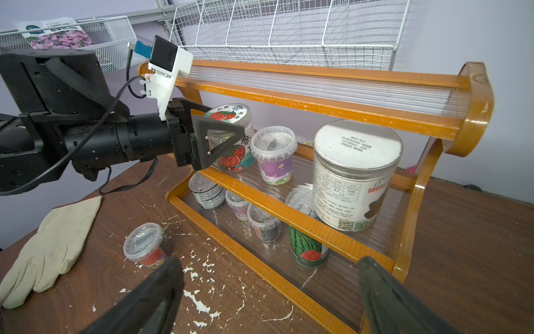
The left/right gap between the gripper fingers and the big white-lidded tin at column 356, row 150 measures 0.086 m right.
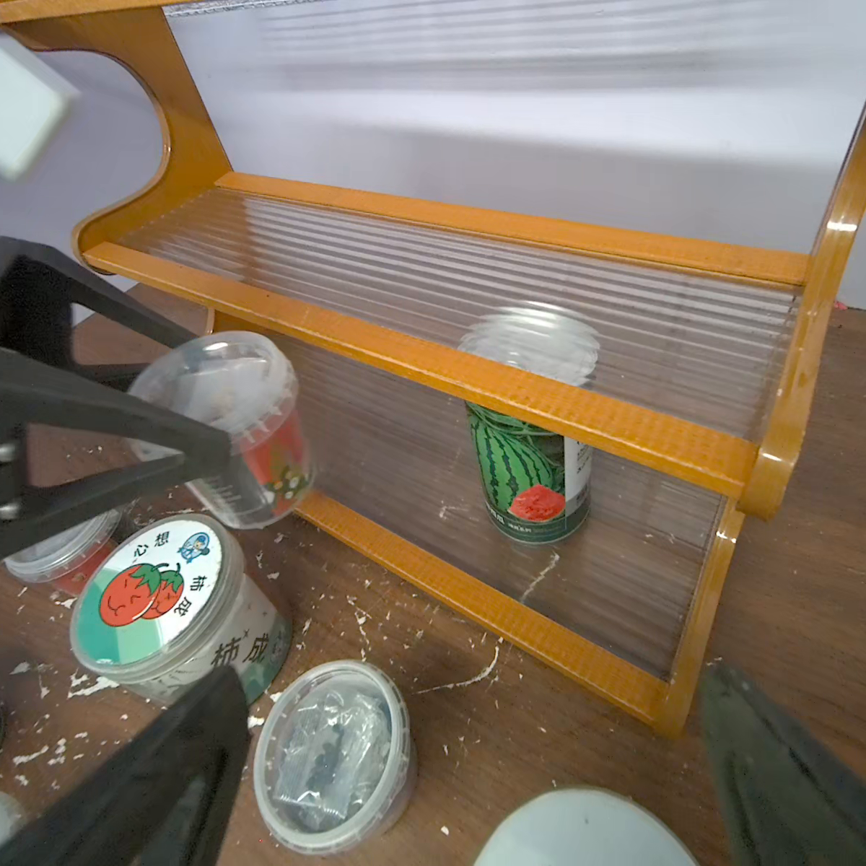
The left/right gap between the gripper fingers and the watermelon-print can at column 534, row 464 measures 0.033 m right.
